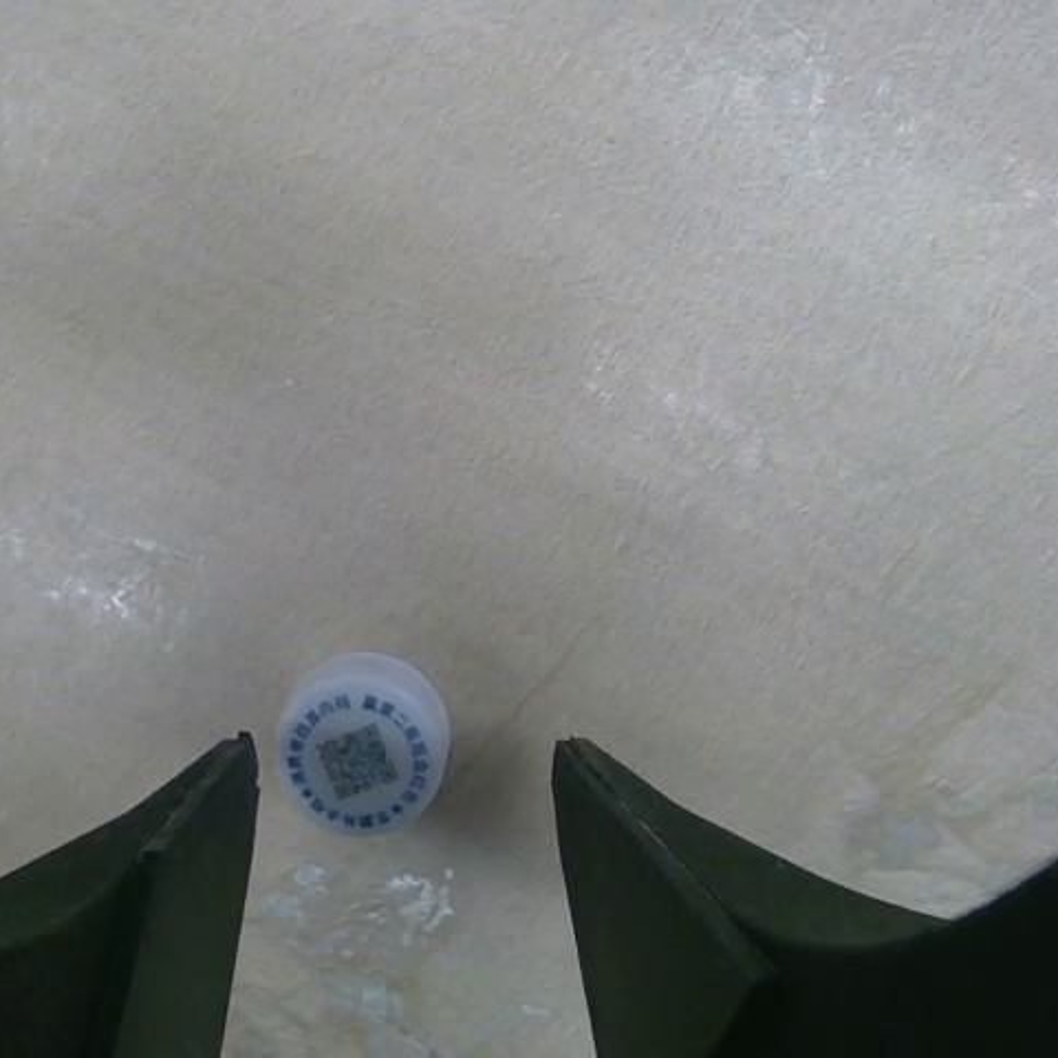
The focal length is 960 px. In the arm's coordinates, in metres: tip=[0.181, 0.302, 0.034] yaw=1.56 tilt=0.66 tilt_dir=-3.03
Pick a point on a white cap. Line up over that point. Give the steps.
White cap: pixel (360, 737)
Spot straight below the gripper: (413, 746)
Offset right in the picture ≈ -0.008 m
Offset up in the picture ≈ 0.002 m
Picture right, in the arm's axes = (cos(yaw), sin(yaw)) = (cos(1.56), sin(1.56)) = (0.011, 1.000)
Picture up, in the arm's axes = (-sin(yaw), cos(yaw)) = (-1.000, 0.011)
Move = offset right × picture right + offset up × picture up = -0.008 × (0.011, 1.000) + 0.002 × (-1.000, 0.011) = (-0.002, -0.008) m
Goal = tip + move = (0.181, 0.302) + (-0.002, -0.008) = (0.179, 0.294) m
Length of the move = √((-0.002)² + (-0.008)²) = 0.008 m
Lined up before the move (within 0.02 m)? 0.008 < 0.02, so yes
